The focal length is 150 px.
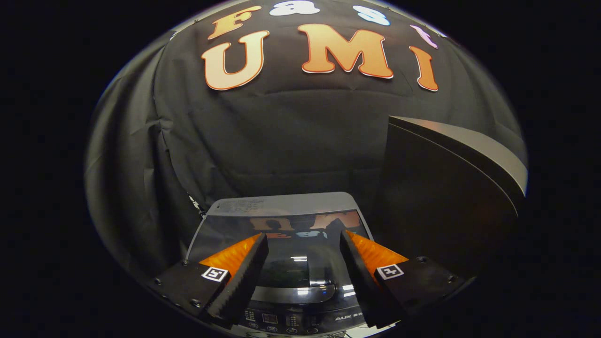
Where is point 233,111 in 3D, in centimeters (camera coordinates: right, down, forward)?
(-30.5, -31.0, 55.0)

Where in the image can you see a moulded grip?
[309,294]

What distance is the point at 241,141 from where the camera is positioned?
2.056 ft

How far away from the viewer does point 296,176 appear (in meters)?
0.695

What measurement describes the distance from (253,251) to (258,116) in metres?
0.584

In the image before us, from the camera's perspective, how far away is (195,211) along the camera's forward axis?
0.759 meters

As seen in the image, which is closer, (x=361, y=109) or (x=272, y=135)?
(x=361, y=109)

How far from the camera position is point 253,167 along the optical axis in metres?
0.687

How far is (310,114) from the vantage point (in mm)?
545

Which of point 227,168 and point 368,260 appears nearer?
point 368,260

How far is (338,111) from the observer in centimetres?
53.1

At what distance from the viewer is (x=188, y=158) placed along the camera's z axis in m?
0.639

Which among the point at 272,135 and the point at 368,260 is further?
the point at 272,135

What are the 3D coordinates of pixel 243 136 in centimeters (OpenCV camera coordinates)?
(-26.7, -19.4, 61.3)

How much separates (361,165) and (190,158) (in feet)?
2.810

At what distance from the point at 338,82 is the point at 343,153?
336 mm

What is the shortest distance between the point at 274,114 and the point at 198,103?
406 millimetres

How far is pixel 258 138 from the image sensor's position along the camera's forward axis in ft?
2.005
